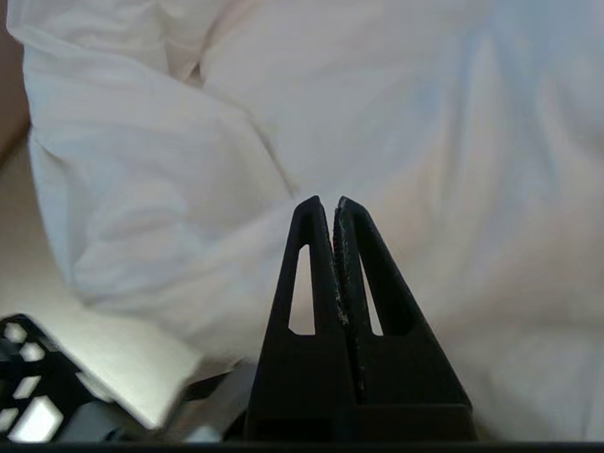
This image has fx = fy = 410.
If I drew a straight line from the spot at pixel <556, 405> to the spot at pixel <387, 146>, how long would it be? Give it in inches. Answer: 9.6 in
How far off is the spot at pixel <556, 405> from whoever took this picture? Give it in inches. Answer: 12.6 in
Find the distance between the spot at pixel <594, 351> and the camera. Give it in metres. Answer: 0.308 m
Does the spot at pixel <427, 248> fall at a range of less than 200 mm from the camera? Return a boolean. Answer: false
